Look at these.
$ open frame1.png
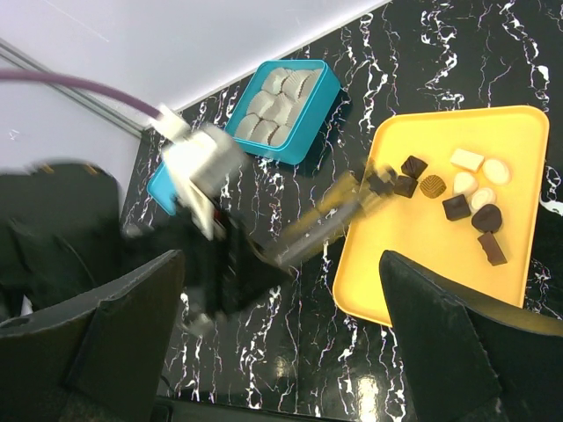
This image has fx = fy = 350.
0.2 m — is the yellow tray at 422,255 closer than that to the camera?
no
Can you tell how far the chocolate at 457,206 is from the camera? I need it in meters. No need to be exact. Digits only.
0.42
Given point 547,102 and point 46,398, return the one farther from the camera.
point 547,102
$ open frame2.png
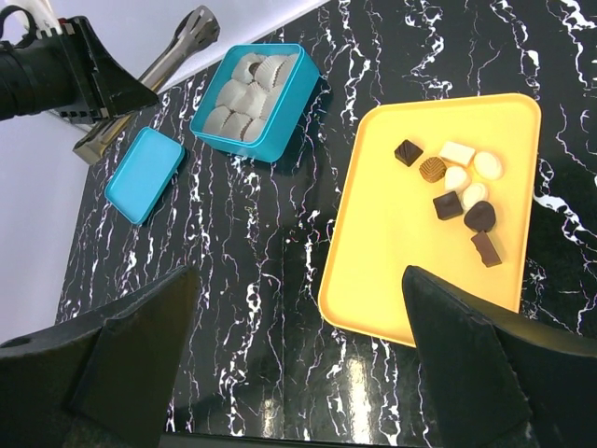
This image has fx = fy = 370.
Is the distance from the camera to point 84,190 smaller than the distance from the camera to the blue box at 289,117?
no
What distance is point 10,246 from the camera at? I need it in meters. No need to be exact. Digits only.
0.79
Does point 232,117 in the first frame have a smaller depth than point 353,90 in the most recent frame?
no
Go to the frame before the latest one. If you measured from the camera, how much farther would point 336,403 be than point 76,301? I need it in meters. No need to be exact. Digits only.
0.35
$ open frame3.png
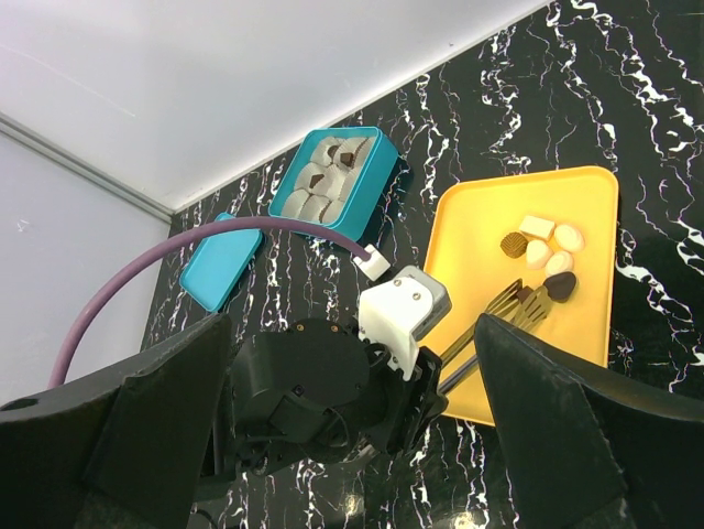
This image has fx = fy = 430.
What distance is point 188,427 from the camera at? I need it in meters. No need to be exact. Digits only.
0.11
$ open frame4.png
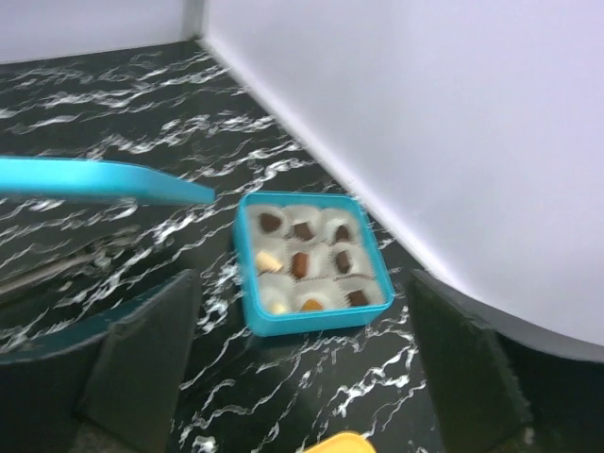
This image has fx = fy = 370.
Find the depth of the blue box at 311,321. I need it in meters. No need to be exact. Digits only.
0.45
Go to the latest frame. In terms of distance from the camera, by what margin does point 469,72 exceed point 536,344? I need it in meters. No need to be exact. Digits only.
0.40
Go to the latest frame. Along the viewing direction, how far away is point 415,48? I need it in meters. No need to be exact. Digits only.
0.50
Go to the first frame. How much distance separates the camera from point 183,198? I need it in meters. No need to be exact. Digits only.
0.26
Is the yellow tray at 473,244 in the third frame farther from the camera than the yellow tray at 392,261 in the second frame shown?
yes
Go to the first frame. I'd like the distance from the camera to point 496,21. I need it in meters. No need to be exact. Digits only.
0.50
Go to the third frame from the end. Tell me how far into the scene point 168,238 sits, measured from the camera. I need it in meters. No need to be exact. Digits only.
0.68
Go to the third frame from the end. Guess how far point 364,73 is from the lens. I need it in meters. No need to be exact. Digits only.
0.56
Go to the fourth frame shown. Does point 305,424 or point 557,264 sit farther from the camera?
point 557,264
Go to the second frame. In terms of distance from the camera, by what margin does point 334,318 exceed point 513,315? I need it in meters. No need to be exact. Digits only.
0.36
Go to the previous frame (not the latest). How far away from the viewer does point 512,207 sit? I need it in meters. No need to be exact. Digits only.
0.54
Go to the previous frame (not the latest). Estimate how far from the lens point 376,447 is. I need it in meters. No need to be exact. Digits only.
0.35
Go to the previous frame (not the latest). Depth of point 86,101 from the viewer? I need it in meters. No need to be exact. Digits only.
0.85
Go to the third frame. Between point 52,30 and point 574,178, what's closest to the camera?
point 574,178
